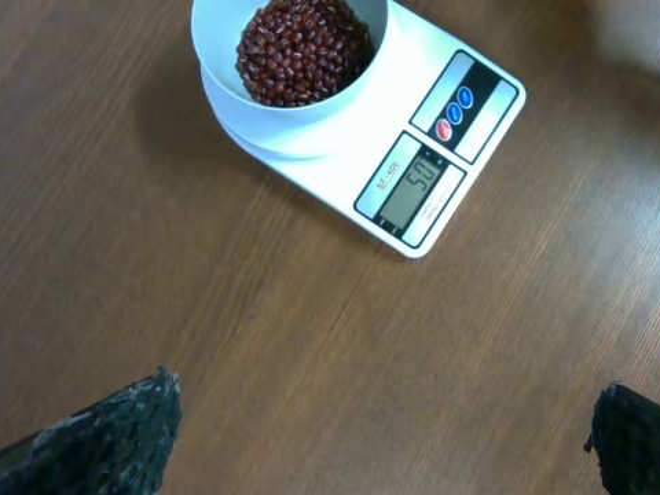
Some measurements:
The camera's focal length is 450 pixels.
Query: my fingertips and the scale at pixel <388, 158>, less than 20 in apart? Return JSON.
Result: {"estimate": true}
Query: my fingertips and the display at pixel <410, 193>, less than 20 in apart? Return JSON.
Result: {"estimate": true}
